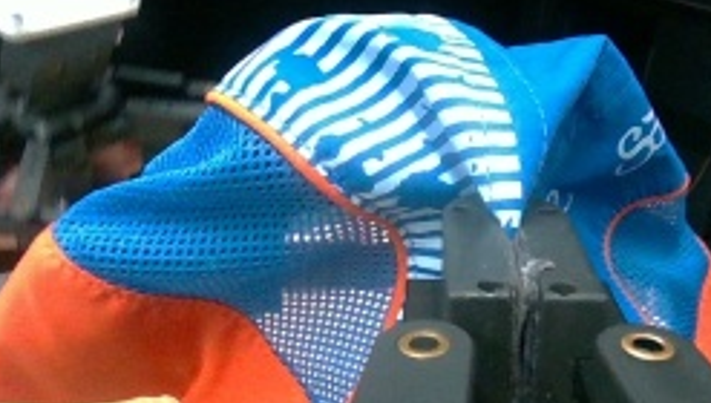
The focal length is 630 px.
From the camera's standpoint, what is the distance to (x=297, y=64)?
0.441 feet

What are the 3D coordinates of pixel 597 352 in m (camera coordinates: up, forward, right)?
(-0.017, 0.069, 0.028)

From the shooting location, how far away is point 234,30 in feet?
4.13

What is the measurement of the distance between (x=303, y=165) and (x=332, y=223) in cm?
1.4

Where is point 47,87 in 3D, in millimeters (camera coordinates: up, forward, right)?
(52, 310, -141)

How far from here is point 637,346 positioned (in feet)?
0.23

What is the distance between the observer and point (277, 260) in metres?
0.14

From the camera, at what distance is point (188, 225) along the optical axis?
0.443 ft

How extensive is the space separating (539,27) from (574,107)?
4.725 ft

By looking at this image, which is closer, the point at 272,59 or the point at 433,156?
the point at 433,156

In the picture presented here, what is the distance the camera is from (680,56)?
142.5 cm

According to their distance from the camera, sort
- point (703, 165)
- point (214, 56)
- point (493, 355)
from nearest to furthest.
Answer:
point (493, 355) < point (214, 56) < point (703, 165)

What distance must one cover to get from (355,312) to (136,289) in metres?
0.05

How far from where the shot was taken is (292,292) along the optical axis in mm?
140

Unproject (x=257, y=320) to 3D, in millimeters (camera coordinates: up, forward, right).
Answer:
(-27, 147, -22)

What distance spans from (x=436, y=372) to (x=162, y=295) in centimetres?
9.0

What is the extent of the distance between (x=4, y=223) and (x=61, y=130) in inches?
2.18

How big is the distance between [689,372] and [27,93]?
0.31 meters

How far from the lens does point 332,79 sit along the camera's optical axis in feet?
0.43

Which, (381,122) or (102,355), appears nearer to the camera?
(381,122)

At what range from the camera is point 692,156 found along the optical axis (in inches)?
58.56

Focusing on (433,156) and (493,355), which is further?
(433,156)

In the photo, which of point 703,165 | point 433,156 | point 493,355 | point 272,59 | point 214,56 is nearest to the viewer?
point 493,355
